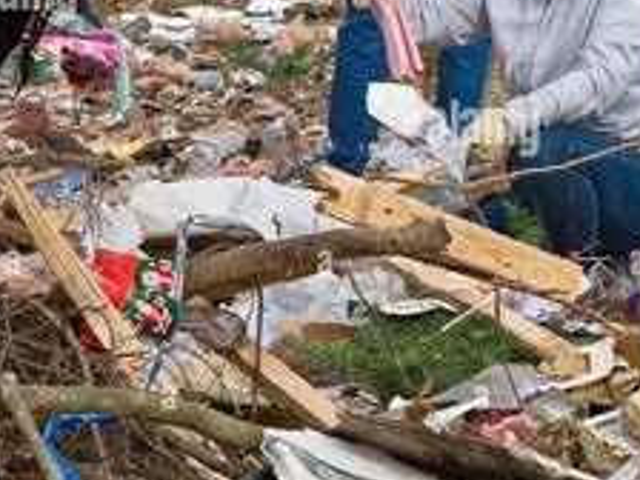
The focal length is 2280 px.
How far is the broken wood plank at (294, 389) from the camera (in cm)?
427.7
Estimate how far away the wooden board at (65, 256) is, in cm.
441.4
